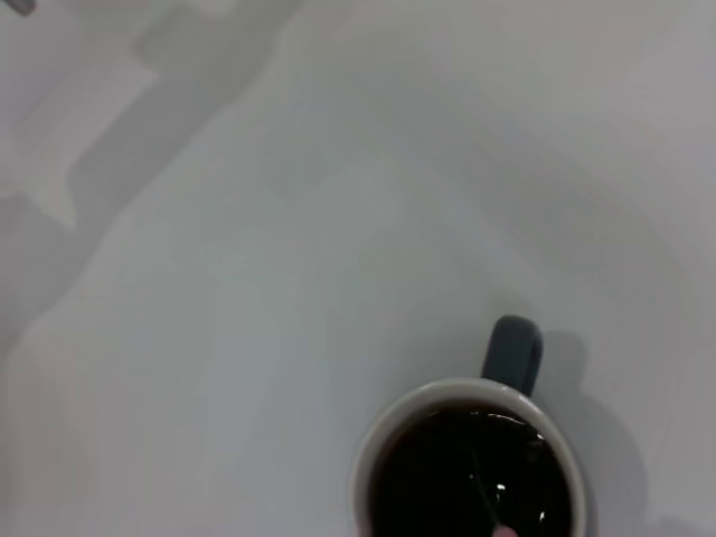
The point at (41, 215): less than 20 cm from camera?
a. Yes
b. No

b.

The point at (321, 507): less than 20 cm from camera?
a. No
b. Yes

a.

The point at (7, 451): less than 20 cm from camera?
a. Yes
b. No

b.

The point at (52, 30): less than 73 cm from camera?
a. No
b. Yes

b.

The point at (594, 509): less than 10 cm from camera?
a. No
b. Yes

a.

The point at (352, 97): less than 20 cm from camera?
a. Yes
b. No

b.

